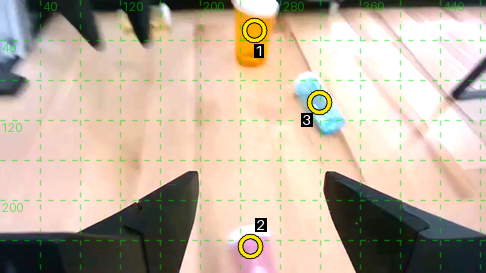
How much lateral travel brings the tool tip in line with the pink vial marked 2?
0.2 inches to the left.
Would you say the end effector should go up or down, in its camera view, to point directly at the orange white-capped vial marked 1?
Up.
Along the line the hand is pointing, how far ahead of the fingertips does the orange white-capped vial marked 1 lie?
7.4 inches.
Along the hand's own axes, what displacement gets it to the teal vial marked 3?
2.5 inches to the right, then 0.1 inches up, then 5.5 inches forward.
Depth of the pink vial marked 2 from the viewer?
6.0 inches.
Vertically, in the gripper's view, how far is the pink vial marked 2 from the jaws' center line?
2.4 inches down.
